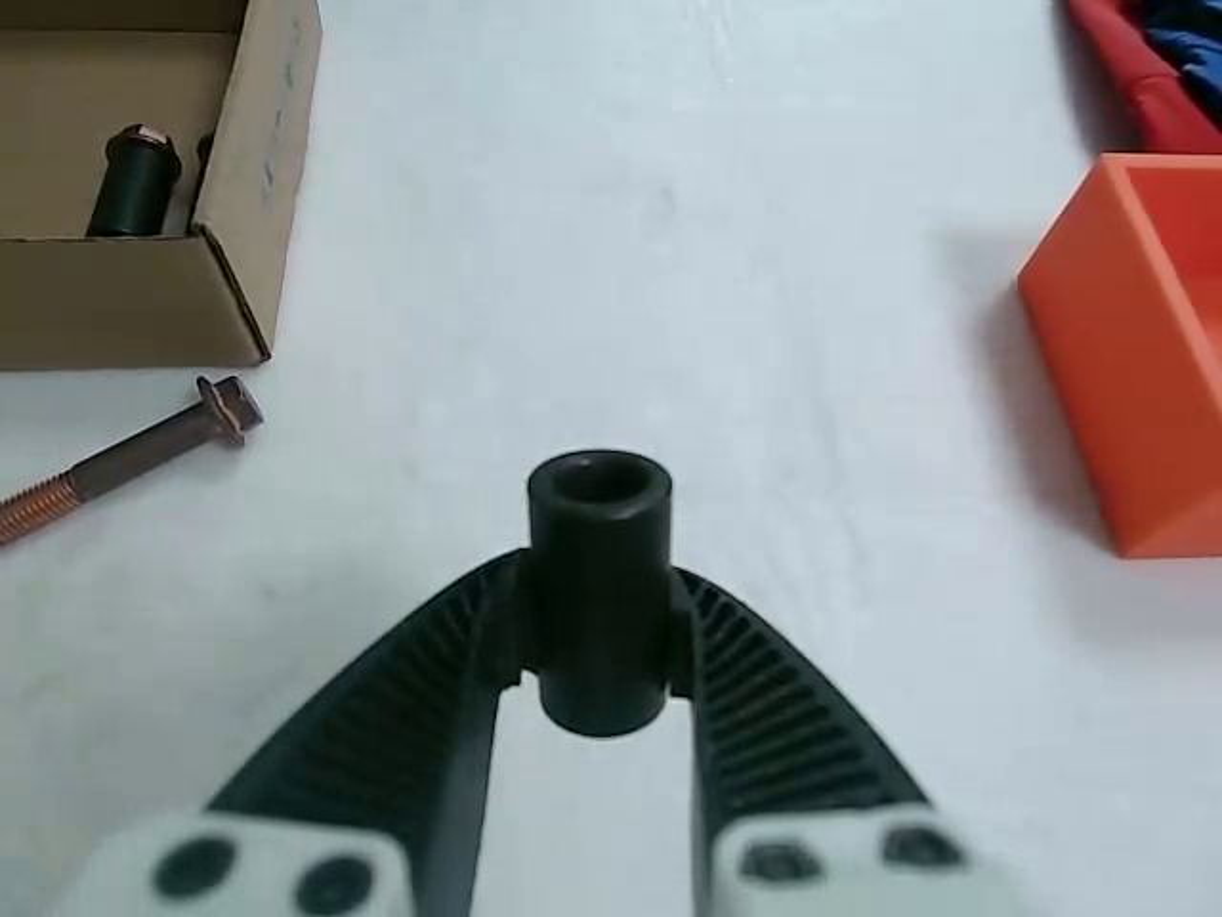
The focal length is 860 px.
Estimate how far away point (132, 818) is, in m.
0.186
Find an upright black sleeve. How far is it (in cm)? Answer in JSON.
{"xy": [596, 518], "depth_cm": 11.8}
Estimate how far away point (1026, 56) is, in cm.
34.4
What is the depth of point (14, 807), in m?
0.186
